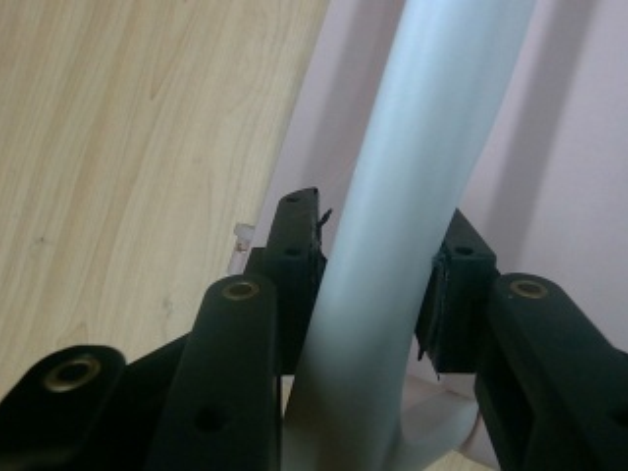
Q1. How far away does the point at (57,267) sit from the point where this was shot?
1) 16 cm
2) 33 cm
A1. 2

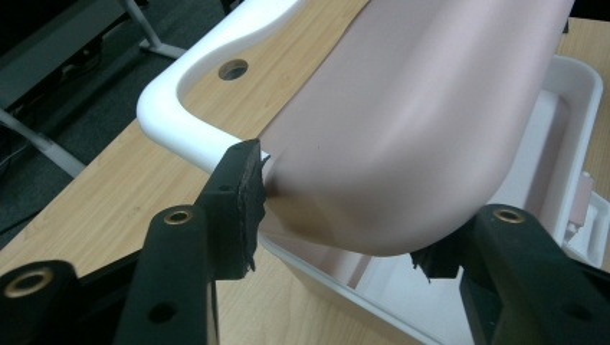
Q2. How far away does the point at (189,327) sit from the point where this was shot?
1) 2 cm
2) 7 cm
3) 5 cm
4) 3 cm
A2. 3

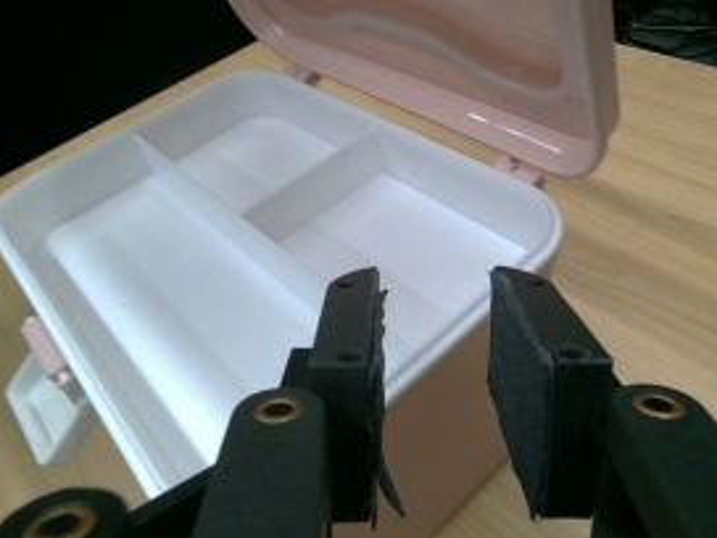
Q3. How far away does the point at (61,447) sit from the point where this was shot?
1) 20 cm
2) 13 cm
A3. 1

